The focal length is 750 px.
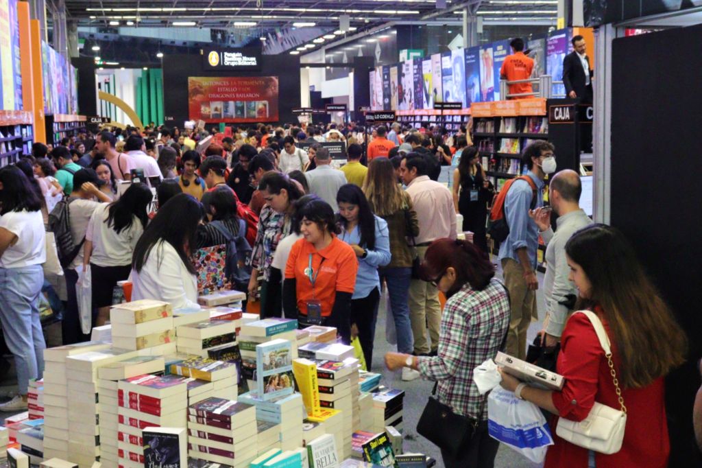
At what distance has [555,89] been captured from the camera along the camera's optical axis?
16.7 m

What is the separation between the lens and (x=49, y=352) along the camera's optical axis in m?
2.51

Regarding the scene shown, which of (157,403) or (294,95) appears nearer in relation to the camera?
(157,403)

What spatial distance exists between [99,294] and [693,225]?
3782 mm

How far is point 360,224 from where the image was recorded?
4676 millimetres

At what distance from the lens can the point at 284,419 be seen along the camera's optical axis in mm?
2451

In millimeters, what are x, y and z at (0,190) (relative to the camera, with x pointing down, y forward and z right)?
(-263, 4523, -2120)

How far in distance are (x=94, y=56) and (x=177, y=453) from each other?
33.6 metres

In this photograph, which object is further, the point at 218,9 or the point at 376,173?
the point at 218,9

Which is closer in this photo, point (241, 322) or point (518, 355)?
point (241, 322)

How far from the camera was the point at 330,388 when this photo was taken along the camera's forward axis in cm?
276

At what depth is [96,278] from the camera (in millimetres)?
5086

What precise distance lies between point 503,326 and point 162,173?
6215 millimetres

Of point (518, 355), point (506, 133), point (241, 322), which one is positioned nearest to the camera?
point (241, 322)

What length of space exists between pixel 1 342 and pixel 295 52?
117ft

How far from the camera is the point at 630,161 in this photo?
3395 mm

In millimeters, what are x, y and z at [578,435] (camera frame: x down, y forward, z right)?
(645, 2400, 731)

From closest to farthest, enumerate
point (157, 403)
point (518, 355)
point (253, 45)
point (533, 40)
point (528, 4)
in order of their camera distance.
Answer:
point (157, 403) → point (518, 355) → point (533, 40) → point (528, 4) → point (253, 45)

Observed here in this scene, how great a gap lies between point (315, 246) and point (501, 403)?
1.69 meters

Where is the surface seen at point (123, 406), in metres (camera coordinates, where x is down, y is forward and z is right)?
(0.53, 2.32, -0.70)

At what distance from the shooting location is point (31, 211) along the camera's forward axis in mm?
4578

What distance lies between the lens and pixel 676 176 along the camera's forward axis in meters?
3.11

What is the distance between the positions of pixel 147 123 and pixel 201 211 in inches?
1371
